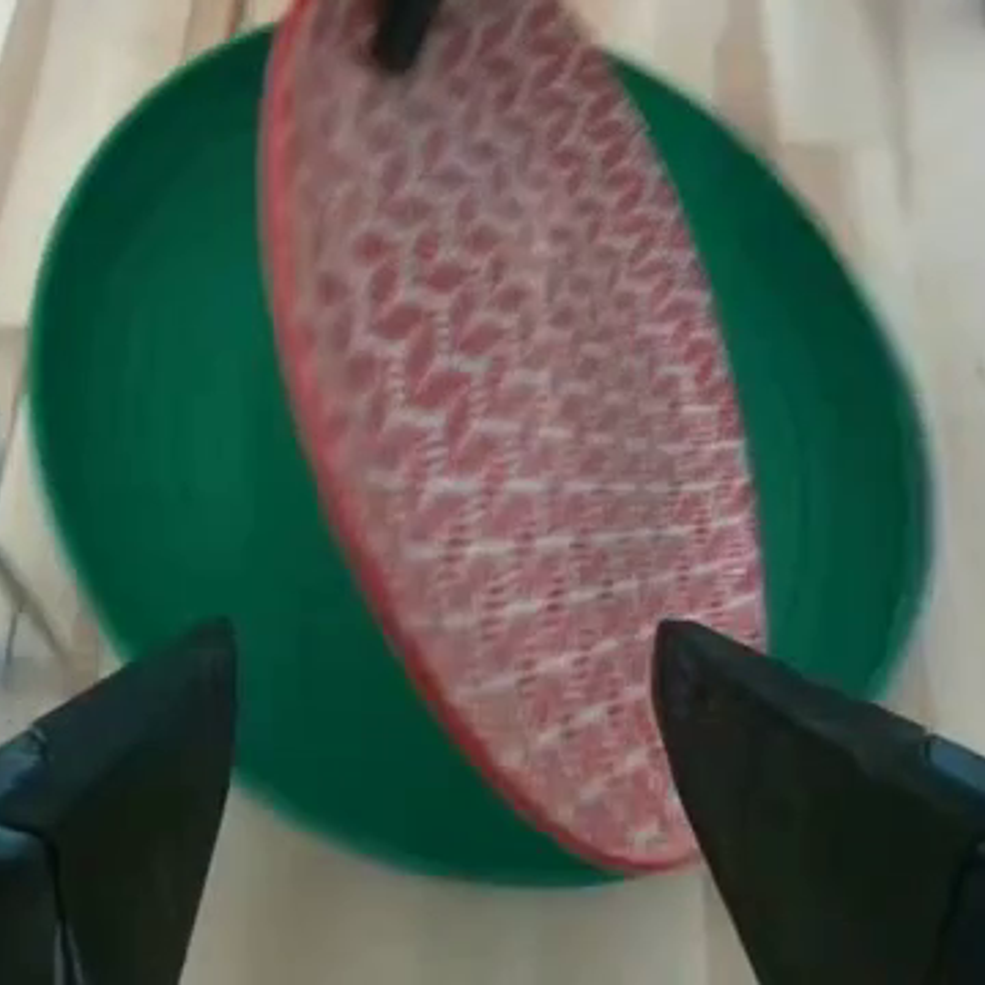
<question>Which side edge of the image, right or left, would the dark green plate near (192, 532) reach if pushed sideways along the longest route out?</question>
<answer>right</answer>
<question>Which side edge, left or right, would the dark green plate near (192, 532) leave the frame through if it took the shortest horizontal path out?</question>
<answer>left</answer>
